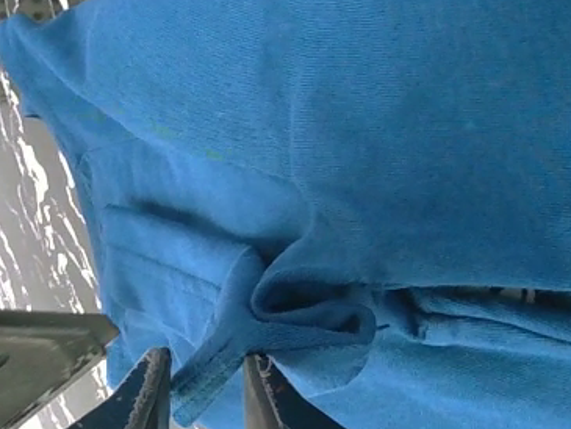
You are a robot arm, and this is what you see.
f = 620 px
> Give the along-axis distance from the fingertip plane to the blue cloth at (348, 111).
2.0 in.
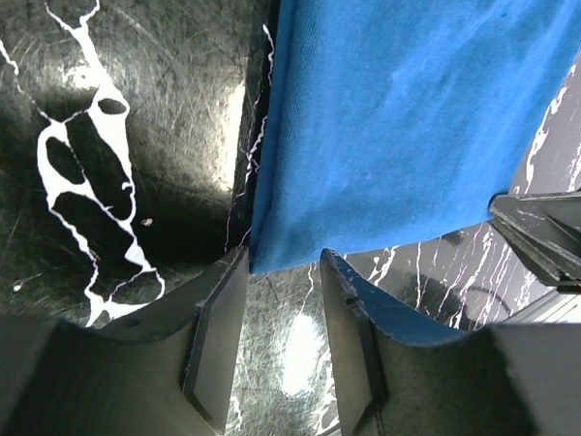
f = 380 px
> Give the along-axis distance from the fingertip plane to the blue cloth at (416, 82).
2.8 in.
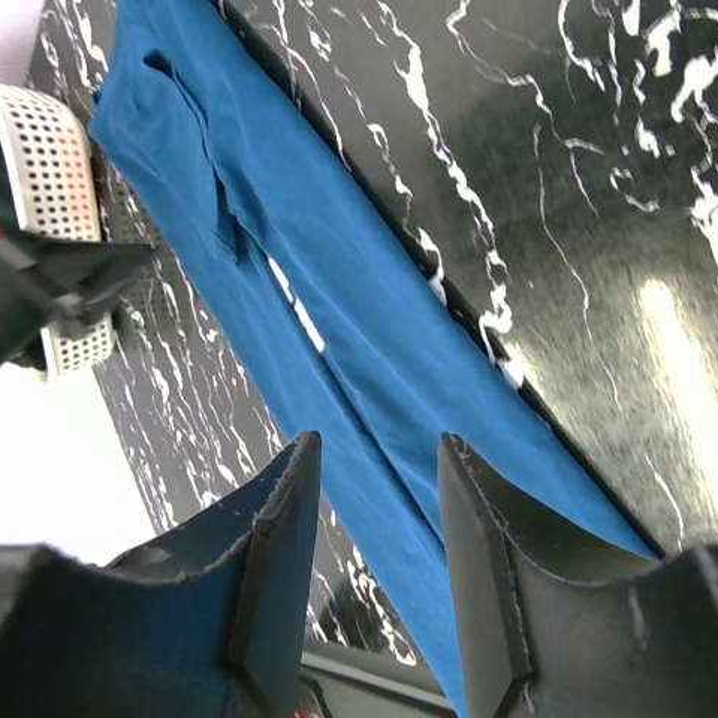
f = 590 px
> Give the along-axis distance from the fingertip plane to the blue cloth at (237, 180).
11.2 in.
